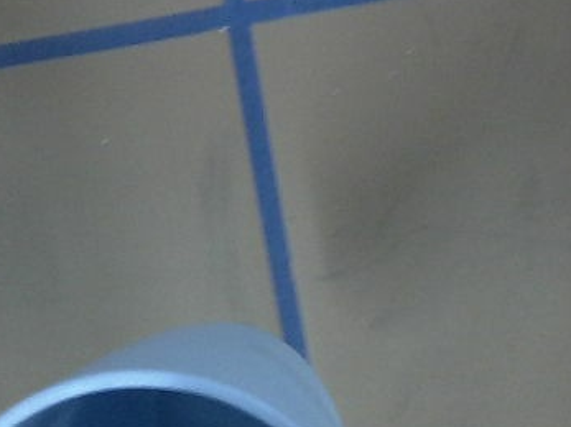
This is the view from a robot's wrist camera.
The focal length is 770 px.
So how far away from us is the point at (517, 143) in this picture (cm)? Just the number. 32.5
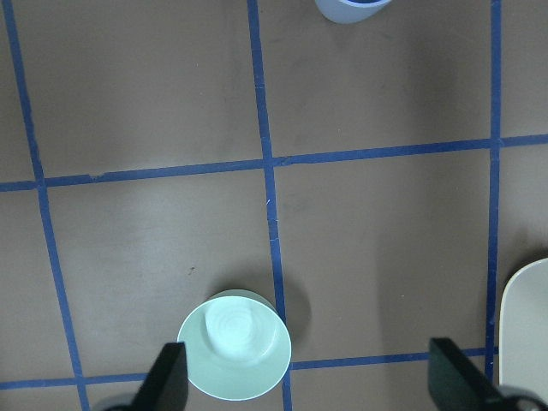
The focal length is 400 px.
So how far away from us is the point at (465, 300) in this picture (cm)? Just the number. 44.6
